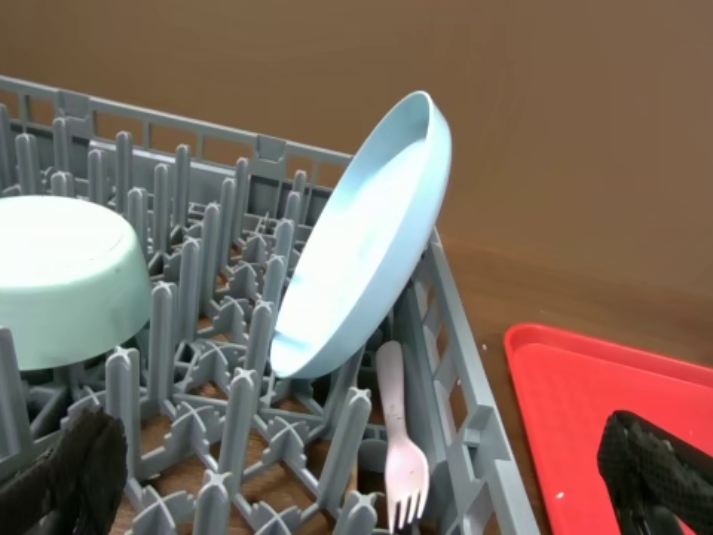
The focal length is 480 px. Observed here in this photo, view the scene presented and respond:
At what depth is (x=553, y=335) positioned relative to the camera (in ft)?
1.482

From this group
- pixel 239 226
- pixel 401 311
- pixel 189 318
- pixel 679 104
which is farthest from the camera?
pixel 679 104

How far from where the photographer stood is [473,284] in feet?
1.728

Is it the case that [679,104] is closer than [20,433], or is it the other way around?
[20,433]

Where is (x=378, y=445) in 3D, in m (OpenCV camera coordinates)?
(0.012, 0.099, 0.269)

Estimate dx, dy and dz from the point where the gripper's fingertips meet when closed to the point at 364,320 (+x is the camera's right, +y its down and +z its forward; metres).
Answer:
(0.003, -0.011, 0.120)

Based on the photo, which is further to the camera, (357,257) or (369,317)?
(357,257)

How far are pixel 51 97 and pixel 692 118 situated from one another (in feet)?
2.210

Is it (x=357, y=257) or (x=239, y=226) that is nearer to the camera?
(x=357, y=257)

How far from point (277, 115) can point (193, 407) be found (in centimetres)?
39.5

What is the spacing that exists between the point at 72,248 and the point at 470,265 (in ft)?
1.390

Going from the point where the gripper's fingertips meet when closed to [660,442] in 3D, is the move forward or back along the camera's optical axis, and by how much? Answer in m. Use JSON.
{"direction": "back", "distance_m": 0.019}

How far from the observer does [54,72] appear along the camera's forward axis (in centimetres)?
57.2

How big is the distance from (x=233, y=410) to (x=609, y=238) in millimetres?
565

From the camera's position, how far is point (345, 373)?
0.882 ft

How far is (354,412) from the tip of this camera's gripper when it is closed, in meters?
0.123

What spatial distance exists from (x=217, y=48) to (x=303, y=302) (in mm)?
360

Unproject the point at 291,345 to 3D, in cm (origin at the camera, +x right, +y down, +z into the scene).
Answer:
(-4.2, 5.1, 31.5)

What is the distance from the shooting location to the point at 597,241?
618 millimetres

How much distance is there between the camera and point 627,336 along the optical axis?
20.05 inches

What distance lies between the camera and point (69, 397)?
268 mm

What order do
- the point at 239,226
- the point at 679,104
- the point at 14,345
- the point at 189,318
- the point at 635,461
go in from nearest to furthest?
the point at 635,461 < the point at 14,345 < the point at 189,318 < the point at 239,226 < the point at 679,104

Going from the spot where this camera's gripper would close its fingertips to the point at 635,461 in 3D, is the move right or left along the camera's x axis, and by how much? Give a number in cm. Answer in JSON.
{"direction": "right", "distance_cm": 4.8}

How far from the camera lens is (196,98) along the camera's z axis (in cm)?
57.3

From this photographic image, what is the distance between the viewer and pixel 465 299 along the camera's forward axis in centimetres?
49.8

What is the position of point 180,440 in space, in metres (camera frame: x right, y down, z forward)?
(-0.093, 0.092, 0.256)

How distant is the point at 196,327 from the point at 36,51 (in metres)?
0.464
